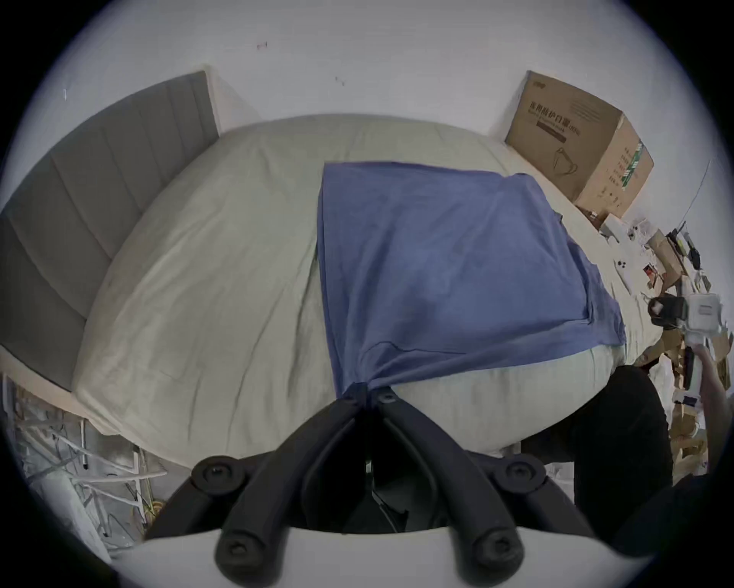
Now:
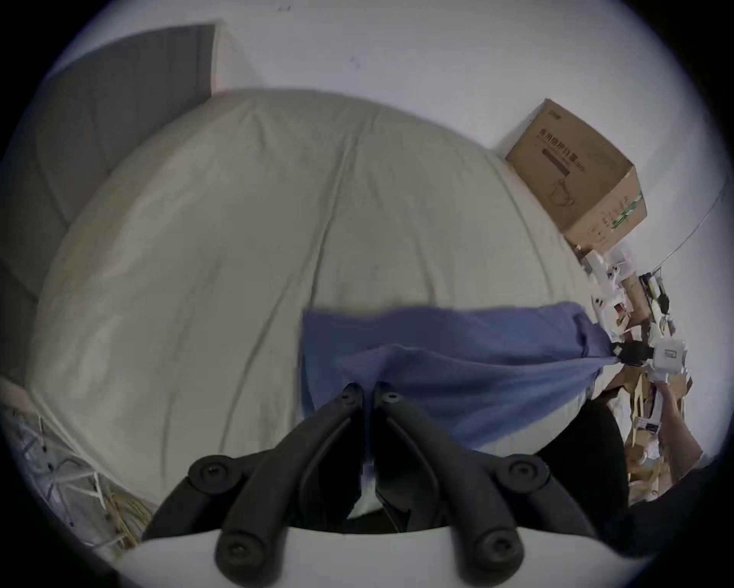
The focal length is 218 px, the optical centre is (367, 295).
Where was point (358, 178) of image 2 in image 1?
[352, 184]
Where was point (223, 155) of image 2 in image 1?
[236, 185]
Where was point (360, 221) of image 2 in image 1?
[354, 219]
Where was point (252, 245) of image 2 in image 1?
[266, 250]
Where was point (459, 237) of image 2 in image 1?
[450, 218]
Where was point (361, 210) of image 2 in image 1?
[355, 210]
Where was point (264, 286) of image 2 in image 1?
[277, 278]
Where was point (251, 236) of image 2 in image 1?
[265, 243]
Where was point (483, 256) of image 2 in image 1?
[477, 231]
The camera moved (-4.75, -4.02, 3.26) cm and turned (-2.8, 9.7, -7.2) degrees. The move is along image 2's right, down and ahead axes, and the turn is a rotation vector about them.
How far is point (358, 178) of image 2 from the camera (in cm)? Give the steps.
Same point in image 1: (352, 184)
Lens distortion: too large to triangulate
Depth by eye ≈ 31.1 cm
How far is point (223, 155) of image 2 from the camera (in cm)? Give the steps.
Same point in image 1: (236, 185)
Lens distortion: too large to triangulate
Depth by eye ≈ 26.2 cm
